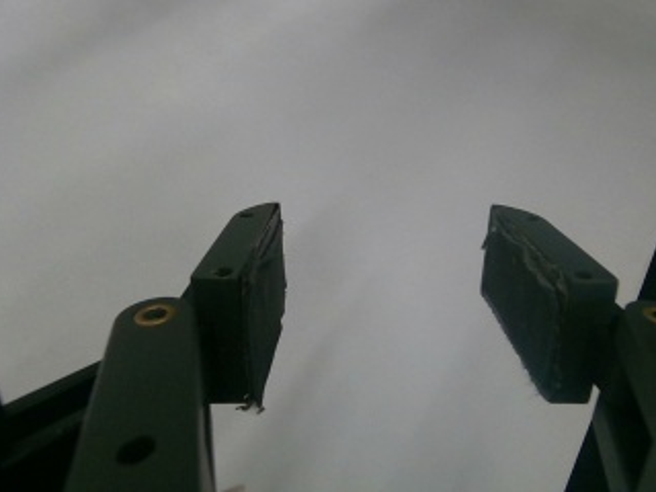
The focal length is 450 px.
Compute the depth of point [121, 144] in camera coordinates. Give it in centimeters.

Somewhere near 19.5cm.

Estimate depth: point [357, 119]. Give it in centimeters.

Approximately 22.2cm.

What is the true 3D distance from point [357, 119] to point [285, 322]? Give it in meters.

That's roughly 0.109m.

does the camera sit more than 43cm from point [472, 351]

No

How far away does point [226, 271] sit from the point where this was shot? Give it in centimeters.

Looks like 8.4cm.

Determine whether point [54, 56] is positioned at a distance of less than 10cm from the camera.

No

